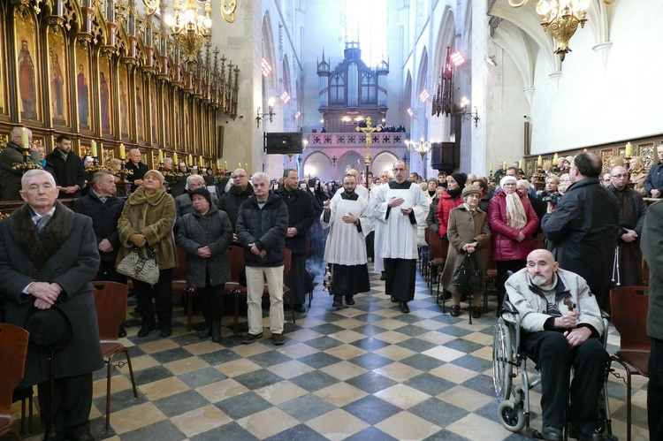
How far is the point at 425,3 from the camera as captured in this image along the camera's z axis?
25859mm

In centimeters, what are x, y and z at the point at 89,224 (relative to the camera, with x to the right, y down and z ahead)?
(-151, 2, 279)

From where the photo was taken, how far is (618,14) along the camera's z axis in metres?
8.20

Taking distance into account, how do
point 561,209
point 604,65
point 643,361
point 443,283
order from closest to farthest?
point 643,361 < point 561,209 < point 443,283 < point 604,65

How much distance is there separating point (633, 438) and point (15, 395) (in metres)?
3.81

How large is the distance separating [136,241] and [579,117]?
30.9 ft

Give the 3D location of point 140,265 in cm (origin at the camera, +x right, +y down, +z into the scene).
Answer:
(-193, 46, 452)

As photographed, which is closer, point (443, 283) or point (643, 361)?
point (643, 361)

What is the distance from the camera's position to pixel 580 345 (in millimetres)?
2773

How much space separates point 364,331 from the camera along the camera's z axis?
496cm

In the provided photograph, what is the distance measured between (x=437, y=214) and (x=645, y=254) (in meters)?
3.86

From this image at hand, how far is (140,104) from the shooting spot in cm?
1046

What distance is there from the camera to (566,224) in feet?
11.8

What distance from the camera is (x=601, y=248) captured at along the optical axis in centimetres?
359

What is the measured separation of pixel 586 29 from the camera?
935 centimetres

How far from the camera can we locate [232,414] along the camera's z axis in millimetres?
3146

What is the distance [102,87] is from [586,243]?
891cm

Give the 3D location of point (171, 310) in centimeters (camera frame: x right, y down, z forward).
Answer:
(-175, 98, 489)

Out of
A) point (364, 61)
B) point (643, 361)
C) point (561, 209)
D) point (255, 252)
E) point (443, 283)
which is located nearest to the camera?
point (643, 361)

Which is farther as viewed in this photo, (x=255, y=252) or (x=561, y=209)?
(x=255, y=252)

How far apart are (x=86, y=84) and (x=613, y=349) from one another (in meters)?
9.15

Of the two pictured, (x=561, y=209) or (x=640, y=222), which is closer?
(x=561, y=209)

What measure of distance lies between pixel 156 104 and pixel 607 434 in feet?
36.6
